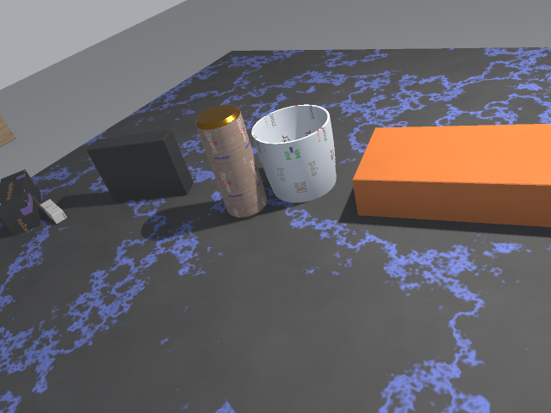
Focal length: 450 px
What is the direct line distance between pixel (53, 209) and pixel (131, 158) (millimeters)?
about 157 mm
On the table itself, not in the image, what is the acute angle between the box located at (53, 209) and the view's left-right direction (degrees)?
about 47 deg
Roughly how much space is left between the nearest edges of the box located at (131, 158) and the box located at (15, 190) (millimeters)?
about 115 mm
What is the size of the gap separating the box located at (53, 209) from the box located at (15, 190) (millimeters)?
about 6 mm
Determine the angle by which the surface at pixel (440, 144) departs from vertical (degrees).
about 90 deg
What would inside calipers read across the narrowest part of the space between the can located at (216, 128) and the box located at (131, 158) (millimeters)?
about 83 mm
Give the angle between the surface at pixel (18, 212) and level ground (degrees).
about 90 deg
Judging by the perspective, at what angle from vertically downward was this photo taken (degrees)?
about 55 deg
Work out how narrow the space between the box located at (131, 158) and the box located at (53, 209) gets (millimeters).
about 73 mm
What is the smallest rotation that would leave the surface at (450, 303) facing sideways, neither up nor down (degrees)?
about 90 deg
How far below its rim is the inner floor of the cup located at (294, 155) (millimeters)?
about 86 mm
